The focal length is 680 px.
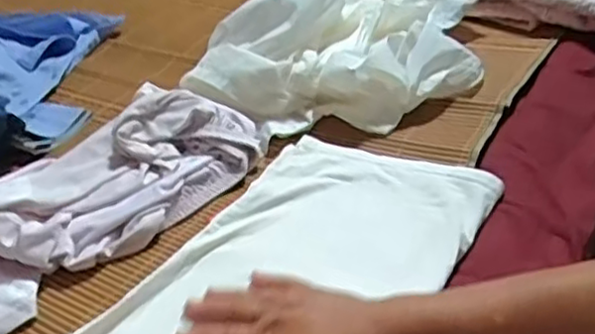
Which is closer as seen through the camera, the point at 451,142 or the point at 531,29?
the point at 451,142

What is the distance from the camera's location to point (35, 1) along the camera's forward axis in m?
1.27

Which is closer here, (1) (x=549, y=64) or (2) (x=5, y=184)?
(2) (x=5, y=184)

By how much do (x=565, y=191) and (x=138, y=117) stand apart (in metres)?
0.45

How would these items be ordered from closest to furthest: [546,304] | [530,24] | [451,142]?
[546,304] → [451,142] → [530,24]

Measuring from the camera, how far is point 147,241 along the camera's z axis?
2.156 ft

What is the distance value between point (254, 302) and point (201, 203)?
18.6 centimetres

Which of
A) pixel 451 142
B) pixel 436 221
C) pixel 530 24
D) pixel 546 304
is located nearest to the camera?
pixel 546 304

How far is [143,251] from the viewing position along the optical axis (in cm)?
65.9

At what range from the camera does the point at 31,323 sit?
1.954 ft

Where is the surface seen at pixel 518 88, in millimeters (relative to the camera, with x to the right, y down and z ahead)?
(245, -87, 738)

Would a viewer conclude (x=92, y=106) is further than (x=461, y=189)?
Yes

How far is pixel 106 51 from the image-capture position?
105.3 centimetres

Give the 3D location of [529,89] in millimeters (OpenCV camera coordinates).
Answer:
(257, -86, 738)

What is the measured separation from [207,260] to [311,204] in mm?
118

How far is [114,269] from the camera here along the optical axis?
64.3cm

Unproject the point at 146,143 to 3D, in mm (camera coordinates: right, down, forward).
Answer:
(-162, -26, 737)

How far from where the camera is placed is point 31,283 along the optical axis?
0.62 m

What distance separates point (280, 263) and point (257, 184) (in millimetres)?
96

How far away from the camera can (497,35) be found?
881mm

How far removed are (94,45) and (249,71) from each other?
38.1cm

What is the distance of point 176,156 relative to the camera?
2.411ft

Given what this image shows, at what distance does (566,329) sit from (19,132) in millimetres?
636
